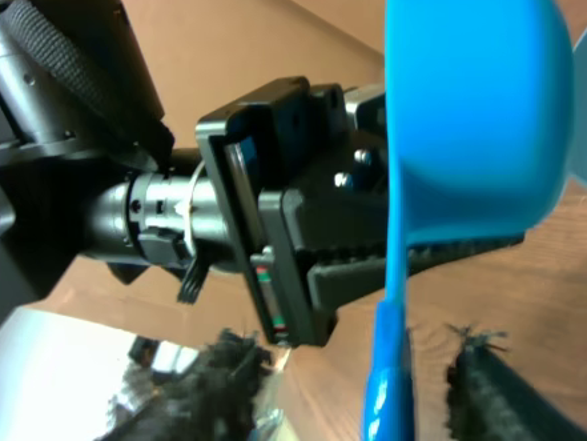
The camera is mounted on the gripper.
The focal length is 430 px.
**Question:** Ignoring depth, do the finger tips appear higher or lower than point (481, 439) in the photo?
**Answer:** higher

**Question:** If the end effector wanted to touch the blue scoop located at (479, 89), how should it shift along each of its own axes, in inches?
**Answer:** right: 1.1 inches, up: 2.1 inches, forward: 1.1 inches

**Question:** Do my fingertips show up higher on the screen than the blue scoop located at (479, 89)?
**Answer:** no

